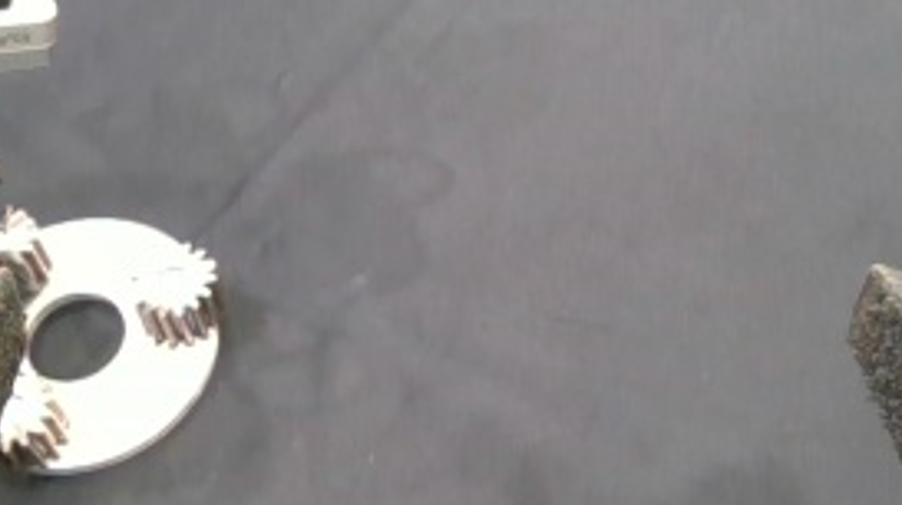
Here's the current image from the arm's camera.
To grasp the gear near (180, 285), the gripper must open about 1.5 inches.
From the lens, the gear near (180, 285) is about 19.9 inches away.
